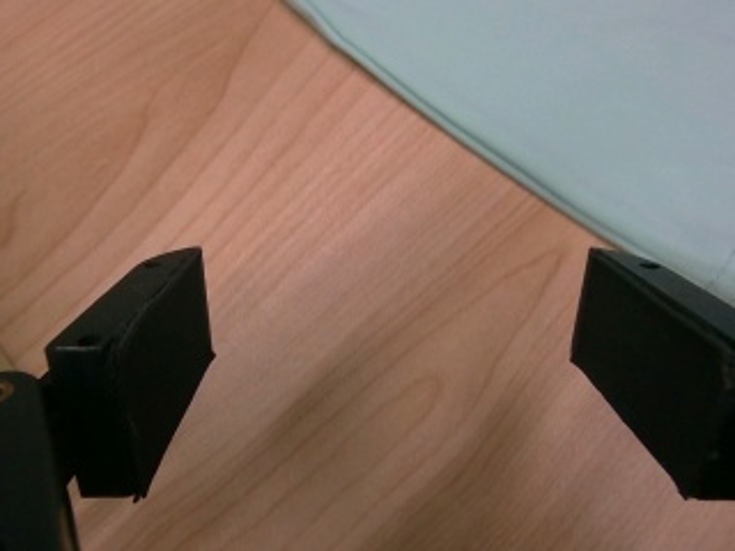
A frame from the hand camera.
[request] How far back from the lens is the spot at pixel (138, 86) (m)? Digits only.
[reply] 0.170
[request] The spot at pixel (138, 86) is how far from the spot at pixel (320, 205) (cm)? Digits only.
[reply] 8.3
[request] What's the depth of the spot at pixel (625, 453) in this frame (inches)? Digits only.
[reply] 4.6
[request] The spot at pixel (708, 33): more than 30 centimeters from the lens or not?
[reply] no
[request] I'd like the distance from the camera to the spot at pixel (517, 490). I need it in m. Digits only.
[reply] 0.114
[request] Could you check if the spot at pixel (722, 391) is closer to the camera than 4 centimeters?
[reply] no
